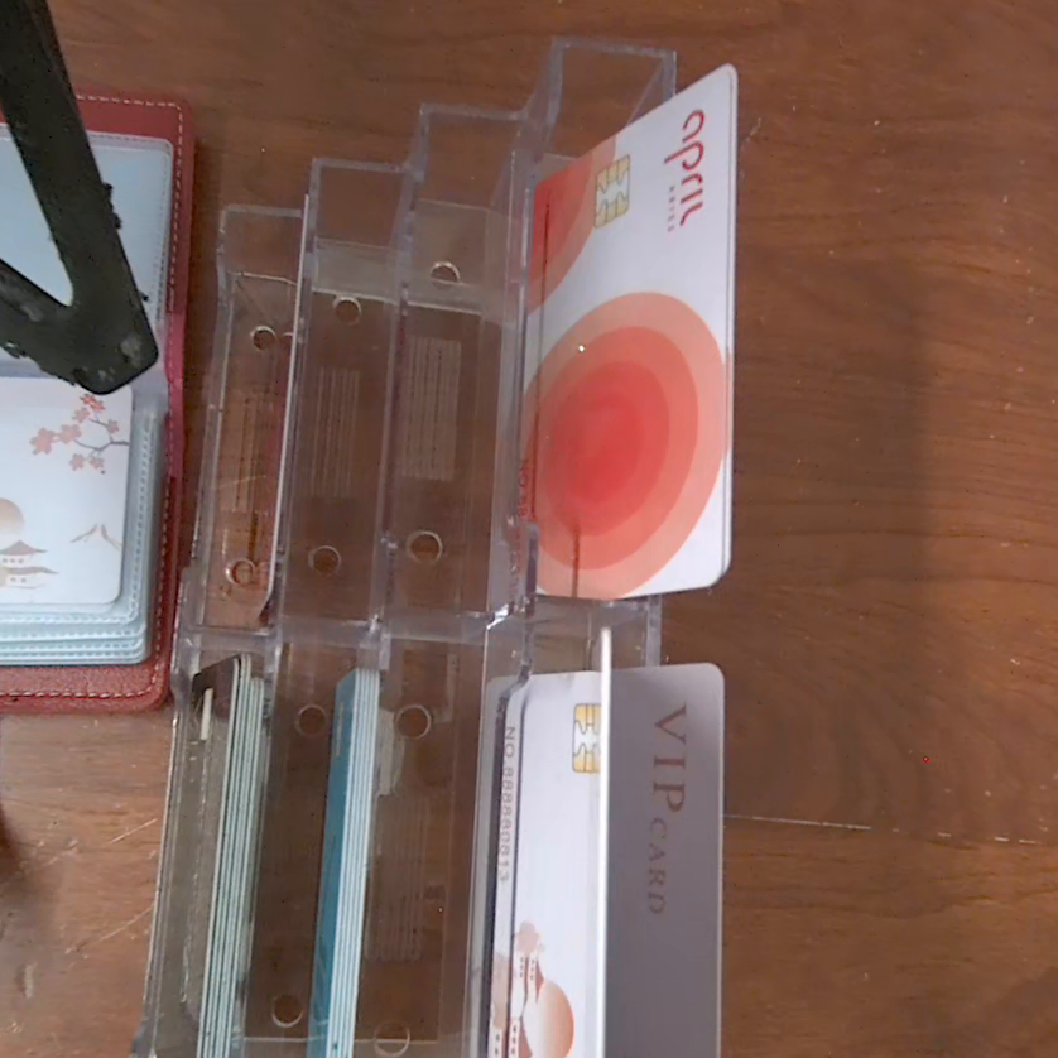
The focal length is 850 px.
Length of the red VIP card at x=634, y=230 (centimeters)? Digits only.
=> 8.7
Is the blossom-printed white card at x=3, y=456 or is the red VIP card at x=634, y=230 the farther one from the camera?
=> blossom-printed white card
